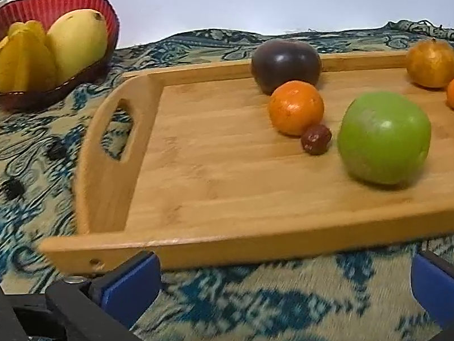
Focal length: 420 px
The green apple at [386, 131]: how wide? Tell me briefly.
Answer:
56 millimeters or so.
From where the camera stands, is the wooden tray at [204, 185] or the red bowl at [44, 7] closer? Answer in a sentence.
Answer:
That would be the wooden tray.
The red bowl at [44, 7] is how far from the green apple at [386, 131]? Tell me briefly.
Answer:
Around 558 millimeters, point to point.
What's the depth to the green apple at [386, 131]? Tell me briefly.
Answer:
Around 239 millimeters.
